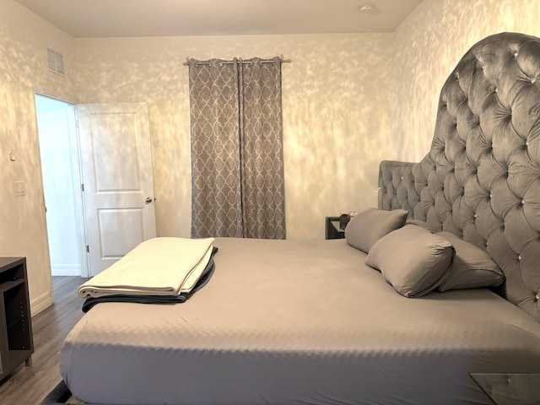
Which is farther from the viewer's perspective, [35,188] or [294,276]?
[35,188]

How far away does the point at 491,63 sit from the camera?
201 centimetres

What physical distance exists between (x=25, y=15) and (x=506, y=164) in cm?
391

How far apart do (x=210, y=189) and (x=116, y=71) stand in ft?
5.57

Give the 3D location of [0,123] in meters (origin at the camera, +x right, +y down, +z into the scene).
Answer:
(-2.14, -0.63, 3.04)

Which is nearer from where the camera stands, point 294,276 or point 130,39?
point 294,276

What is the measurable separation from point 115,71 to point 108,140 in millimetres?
786

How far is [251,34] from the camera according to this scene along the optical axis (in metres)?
4.20

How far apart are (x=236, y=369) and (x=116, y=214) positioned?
3.45 metres

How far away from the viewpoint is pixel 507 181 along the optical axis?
1822 mm

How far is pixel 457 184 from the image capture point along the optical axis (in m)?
2.30

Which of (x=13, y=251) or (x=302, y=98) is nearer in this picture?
(x=13, y=251)

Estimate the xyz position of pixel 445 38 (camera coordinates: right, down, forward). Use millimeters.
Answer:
(1292, -1205, 2811)

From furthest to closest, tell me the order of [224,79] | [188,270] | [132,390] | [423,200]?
[224,79]
[423,200]
[188,270]
[132,390]

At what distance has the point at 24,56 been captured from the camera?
334cm

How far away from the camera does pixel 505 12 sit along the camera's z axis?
205cm

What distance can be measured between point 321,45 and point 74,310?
12.1 feet

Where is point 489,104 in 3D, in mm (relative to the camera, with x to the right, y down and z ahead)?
(1141, -510, 1987)

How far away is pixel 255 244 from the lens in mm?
2916

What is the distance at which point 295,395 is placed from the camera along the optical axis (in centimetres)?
141

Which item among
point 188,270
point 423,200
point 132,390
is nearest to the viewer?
point 132,390

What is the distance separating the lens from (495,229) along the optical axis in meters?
1.90

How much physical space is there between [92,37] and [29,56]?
1.00 m
